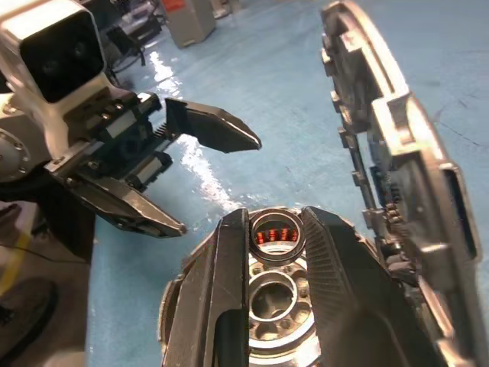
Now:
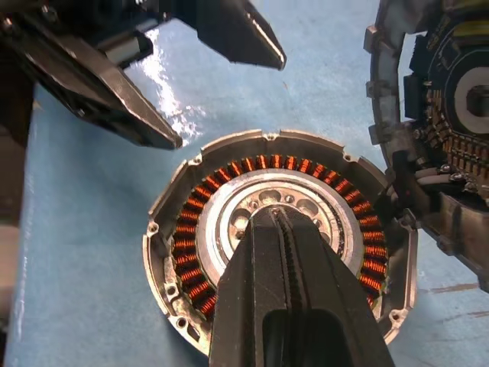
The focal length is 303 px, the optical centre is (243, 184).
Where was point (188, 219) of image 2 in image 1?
hidden
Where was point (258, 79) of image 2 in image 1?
[265, 171]
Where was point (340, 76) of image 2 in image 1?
[337, 149]
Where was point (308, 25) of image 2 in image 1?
[302, 114]
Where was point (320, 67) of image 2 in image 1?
[317, 146]
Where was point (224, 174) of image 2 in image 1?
hidden
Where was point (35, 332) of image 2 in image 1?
out of view
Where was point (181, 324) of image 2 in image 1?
out of view
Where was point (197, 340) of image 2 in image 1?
out of view
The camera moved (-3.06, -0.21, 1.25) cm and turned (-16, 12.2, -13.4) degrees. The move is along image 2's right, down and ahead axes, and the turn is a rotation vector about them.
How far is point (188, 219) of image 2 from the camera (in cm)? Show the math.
Same point in image 1: hidden, so can't triangulate
Depth by eye ≈ 11.5 cm
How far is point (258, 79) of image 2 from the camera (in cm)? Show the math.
Same point in image 1: (265, 171)
Lens distortion: small
Corrected for the turn = (265, 171) rotated by (16, -12.2, 13.4) degrees = (213, 81)
Shift in x = 213 - 258 = -45 px
Pixels from centre = 213 - 243 = -30 px
Depth = (focal length * move right - pixels from centre * move ahead) / shift = (303 * (-3.06) - (-30) * 1.25) / (-45) = (-927.18 - (-37.5)) / (-45) = -889.68 / (-45) = 19.8 cm
